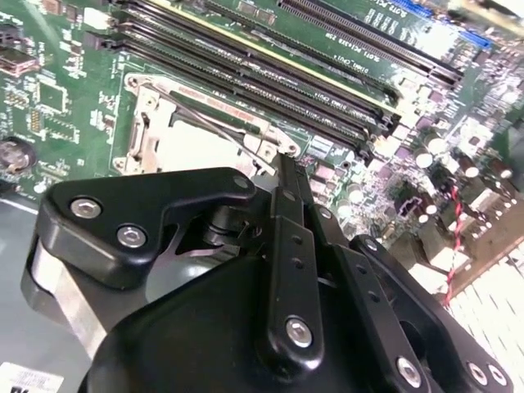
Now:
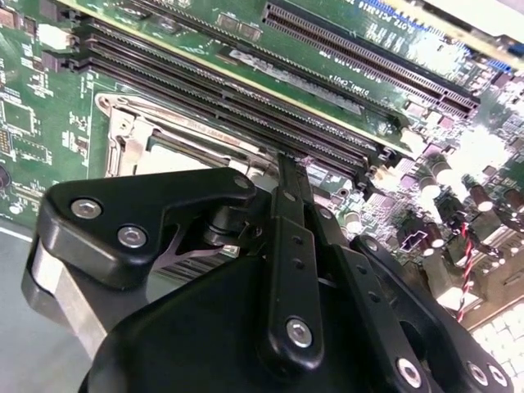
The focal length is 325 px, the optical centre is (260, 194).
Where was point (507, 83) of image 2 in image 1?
[486, 61]
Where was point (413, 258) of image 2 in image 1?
[410, 228]
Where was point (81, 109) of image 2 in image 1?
[111, 88]
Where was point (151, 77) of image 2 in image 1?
[177, 58]
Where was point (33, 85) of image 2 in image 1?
[68, 67]
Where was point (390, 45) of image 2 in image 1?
[386, 28]
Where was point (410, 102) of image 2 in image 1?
[404, 79]
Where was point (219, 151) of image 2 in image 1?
[235, 126]
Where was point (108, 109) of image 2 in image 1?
[136, 88]
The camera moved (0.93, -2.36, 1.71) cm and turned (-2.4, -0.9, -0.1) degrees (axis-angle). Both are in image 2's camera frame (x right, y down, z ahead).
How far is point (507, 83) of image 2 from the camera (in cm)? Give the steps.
In image 1: (486, 61)
Lens distortion: small
With the camera's turn undone = (486, 61) rotated by (2.4, 0.9, 0.1) degrees = (498, 44)
Disparity in y = 44 - 83 = -39 px
Pixels from centre = 44 - 194 = -150 px
Depth = (focal length * move down - pixels from centre * move ahead) / disparity = (325 * (-2.36) - (-150) * 1.71) / (-39) = (-767 - (-256.5)) / (-39) = -510.5 / (-39) = 13.1 cm
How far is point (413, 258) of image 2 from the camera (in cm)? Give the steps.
In image 1: (410, 228)
Lens distortion: small
With the camera's turn undone = (410, 228) rotated by (2.4, 0.9, 0.1) degrees = (416, 215)
Disparity in y = 215 - 258 = -43 px
Pixels from centre = 215 - 194 = 21 px
Depth = (focal length * move down - pixels from centre * move ahead) / disparity = (325 * (-2.36) - 21 * 1.71) / (-43) = (-767 - 35.91) / (-43) = -802.91 / (-43) = 18.7 cm
